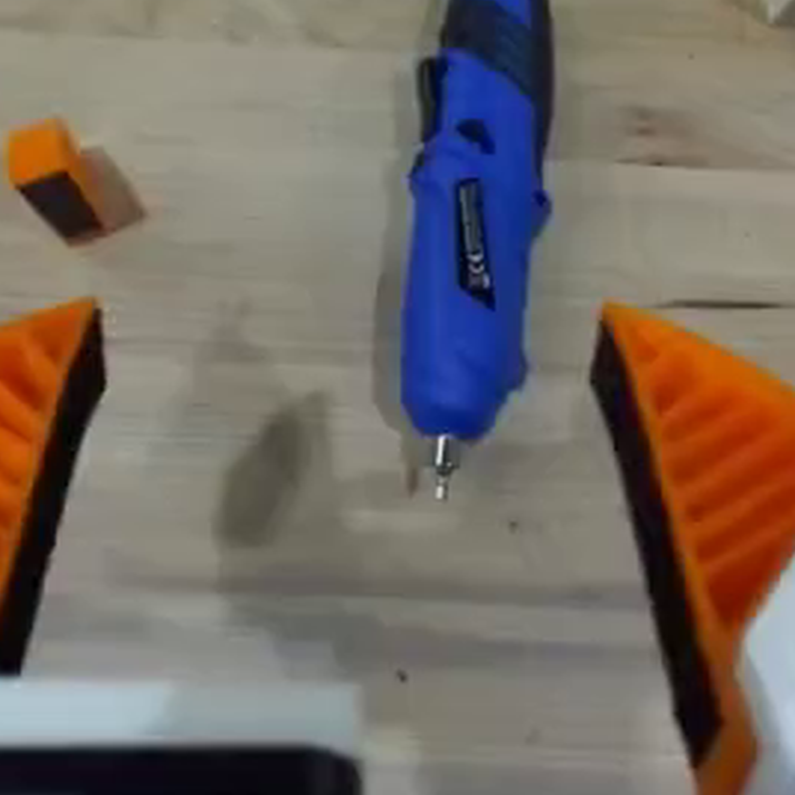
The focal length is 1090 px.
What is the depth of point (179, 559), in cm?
42.1
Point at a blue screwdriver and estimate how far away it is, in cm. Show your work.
Pixel: (487, 78)
Endpoints: (414, 215), (541, 222)
Size in pixels = √((541 - 414)² + (222 - 215)²) = 127 px
Real size ≈ 4.9 cm
Distance from the camera = focal length × real size / size in pixels = 1090 × 4.9 / 127 = 42.1 cm
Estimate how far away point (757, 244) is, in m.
0.448
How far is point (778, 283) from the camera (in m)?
0.444
